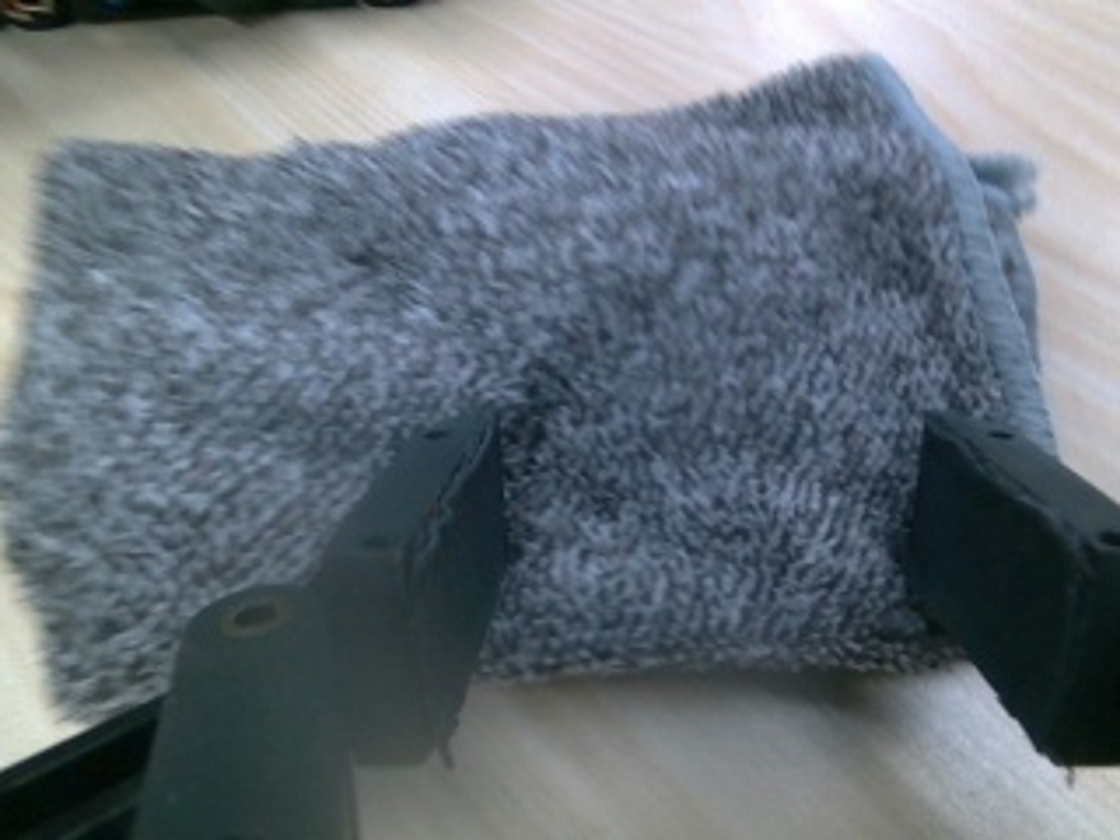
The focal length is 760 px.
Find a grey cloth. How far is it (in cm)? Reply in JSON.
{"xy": [705, 281], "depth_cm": 11.2}
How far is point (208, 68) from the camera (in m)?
0.180
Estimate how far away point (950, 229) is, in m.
0.108
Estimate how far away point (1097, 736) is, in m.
0.070
